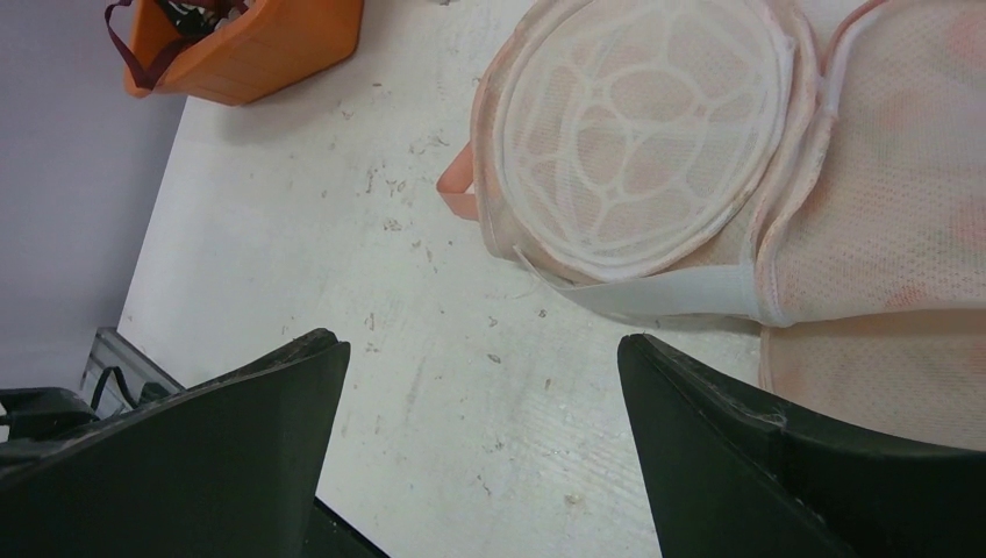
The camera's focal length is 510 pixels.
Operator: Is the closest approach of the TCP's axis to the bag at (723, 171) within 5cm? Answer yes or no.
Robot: no
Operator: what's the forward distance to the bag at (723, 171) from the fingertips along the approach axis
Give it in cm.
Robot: around 9.9cm
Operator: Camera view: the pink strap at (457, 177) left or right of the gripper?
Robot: left
